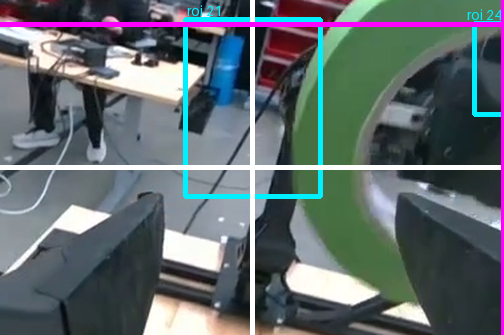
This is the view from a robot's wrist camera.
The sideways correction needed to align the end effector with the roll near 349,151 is 0.8 in to the right.
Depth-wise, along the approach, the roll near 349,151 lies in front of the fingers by 0.9 in.
